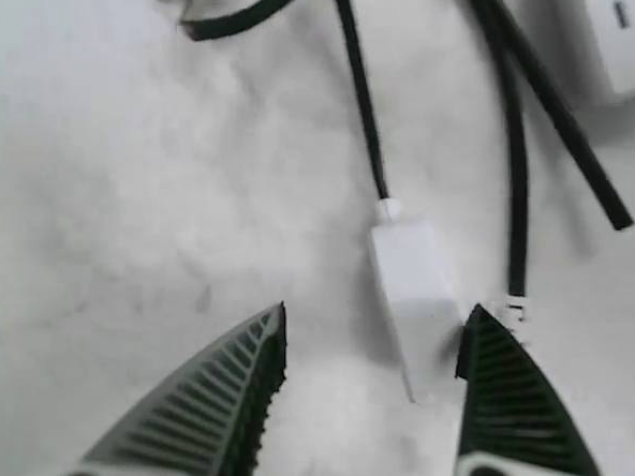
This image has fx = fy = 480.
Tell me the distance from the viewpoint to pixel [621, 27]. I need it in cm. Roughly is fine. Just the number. 12
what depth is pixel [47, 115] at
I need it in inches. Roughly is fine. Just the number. 7
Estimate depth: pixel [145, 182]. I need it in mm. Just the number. 173
